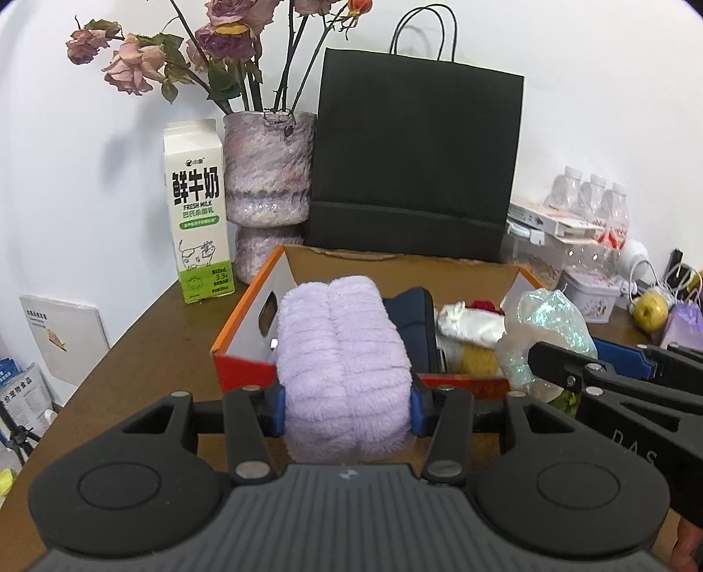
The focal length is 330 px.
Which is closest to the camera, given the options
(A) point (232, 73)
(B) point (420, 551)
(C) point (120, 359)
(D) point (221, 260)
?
(B) point (420, 551)

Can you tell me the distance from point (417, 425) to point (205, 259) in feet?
1.177

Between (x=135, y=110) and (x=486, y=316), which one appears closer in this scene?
(x=486, y=316)

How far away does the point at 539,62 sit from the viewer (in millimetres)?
363

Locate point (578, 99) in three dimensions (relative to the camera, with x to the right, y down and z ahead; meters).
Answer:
(0.388, -0.328, 0.379)

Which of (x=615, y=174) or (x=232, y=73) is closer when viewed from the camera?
(x=232, y=73)

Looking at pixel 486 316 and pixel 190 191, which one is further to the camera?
pixel 190 191

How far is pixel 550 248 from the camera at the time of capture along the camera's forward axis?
1.290 feet

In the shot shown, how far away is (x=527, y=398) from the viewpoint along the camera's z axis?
0.090 meters

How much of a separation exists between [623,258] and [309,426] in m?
0.641

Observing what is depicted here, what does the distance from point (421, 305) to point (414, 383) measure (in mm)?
180

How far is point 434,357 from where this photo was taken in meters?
0.241

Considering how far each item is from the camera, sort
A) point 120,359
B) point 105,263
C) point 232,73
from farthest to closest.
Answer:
point 105,263 → point 232,73 → point 120,359

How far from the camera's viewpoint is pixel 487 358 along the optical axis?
247mm

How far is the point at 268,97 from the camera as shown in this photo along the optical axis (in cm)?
43.1

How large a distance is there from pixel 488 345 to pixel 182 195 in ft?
1.167

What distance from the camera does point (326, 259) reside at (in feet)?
1.342

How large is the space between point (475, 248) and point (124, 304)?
0.705 meters

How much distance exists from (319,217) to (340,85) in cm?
16.7

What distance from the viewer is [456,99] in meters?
0.323

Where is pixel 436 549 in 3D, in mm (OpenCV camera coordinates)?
(13, 40, 38)

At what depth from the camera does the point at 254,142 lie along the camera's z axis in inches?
13.56

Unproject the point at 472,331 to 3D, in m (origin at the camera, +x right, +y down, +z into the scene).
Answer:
(0.102, 0.032, 0.258)
